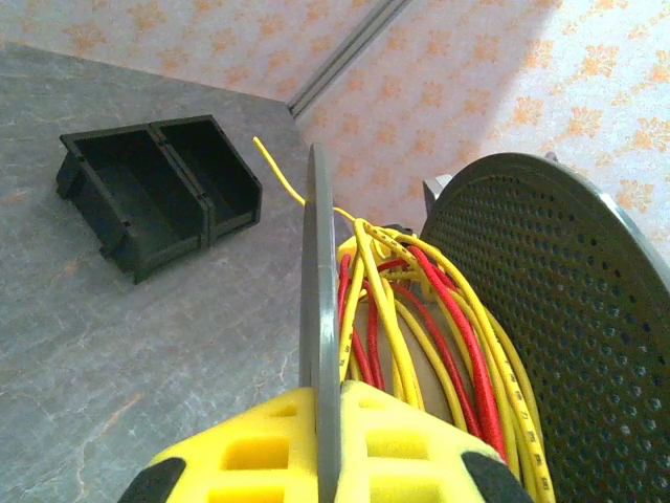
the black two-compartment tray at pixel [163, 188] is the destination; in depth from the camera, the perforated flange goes farther
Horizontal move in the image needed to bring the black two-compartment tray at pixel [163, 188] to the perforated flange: right.
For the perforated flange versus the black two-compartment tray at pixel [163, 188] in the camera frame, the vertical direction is down.
